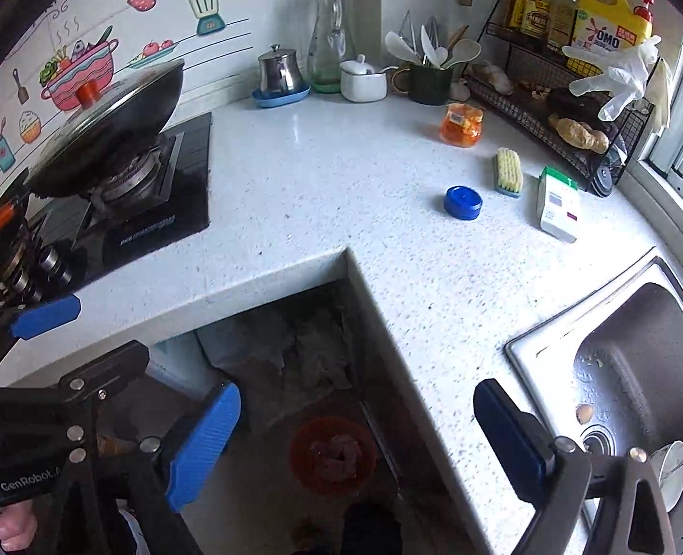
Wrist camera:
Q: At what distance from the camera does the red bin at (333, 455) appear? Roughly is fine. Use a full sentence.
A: The scene depth at the red bin at (333, 455) is 76 centimeters.
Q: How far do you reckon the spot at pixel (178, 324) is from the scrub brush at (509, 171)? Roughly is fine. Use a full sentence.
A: The Euclidean distance from the spot at pixel (178, 324) to the scrub brush at (509, 171) measures 43 centimeters.
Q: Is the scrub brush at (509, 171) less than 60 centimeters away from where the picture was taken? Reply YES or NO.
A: YES
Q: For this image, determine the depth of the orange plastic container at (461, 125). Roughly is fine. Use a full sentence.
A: From the lens, the orange plastic container at (461, 125) is about 36 centimeters away.
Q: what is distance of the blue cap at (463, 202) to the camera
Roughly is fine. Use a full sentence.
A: The blue cap at (463, 202) is at a depth of 29 centimeters.
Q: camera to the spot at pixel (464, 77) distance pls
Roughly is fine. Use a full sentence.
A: From where the picture was taken, the spot at pixel (464, 77) is about 49 centimeters away.
